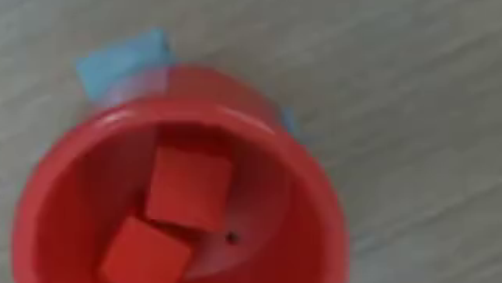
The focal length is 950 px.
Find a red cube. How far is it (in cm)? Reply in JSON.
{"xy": [145, 263], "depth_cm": 31.3}
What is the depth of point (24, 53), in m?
0.331
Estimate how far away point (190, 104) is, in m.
0.264
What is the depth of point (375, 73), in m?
0.326
